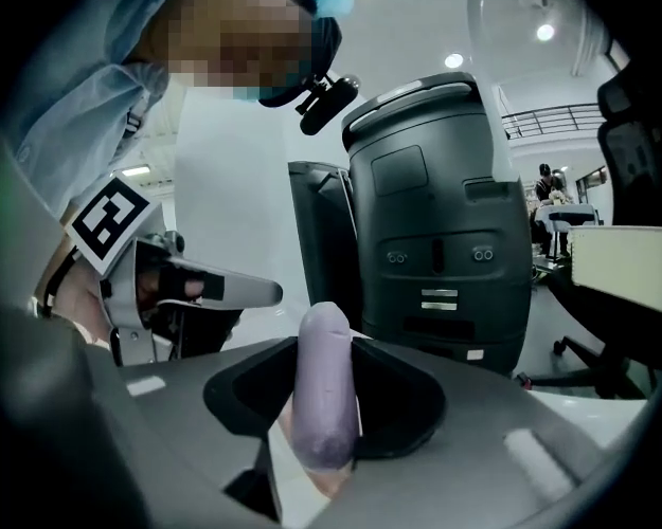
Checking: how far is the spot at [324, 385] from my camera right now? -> around 3.0in
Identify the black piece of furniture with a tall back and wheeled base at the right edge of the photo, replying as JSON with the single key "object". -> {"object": "office chair"}
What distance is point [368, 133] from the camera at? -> around 16.1in
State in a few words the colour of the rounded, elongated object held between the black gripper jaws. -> Pale purple
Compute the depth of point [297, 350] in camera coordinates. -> around 3.8in
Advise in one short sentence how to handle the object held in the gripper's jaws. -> Keep a gentle, steady grip around its middle so it doesn't slip or get squashed.
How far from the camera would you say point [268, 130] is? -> around 11.2in
